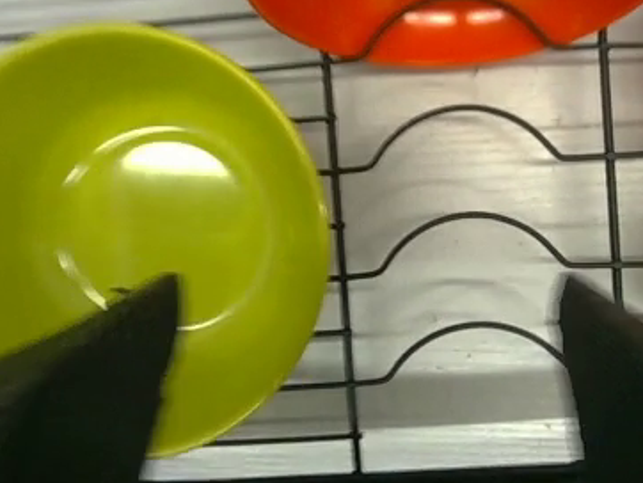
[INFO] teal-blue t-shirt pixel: Teal-blue t-shirt not visible.
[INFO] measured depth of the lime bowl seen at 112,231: 24.4 cm.
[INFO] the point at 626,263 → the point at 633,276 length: 0.6 cm.
